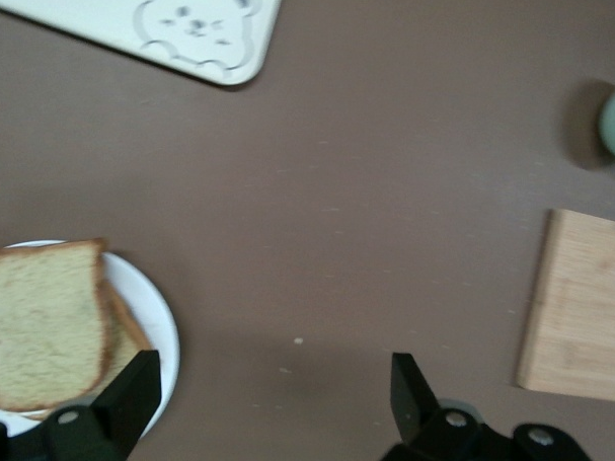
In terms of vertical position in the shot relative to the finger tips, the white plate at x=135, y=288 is further up.
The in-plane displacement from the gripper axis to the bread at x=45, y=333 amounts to 22 centimeters left and 6 centimeters down.
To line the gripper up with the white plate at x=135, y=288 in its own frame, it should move 15 centimeters left and 3 centimeters down.
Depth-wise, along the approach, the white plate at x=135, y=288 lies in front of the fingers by 22 centimeters.
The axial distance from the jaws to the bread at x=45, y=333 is 17 centimeters.
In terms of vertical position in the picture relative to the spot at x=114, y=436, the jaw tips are further up.
